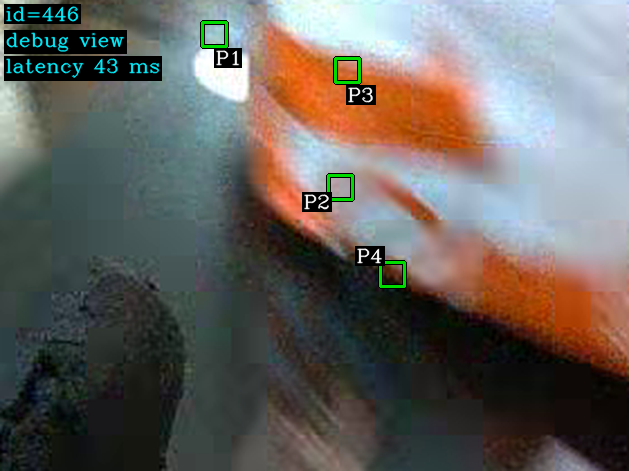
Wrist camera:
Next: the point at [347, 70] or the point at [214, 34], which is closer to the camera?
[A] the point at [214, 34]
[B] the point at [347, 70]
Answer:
B
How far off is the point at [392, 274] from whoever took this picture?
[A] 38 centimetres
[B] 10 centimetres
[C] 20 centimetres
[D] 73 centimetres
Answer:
A
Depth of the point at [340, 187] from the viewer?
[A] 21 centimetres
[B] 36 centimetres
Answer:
B
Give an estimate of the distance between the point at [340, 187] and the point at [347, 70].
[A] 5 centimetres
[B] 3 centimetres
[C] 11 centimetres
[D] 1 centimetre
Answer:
A
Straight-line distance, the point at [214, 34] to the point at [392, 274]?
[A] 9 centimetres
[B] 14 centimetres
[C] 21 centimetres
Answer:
C
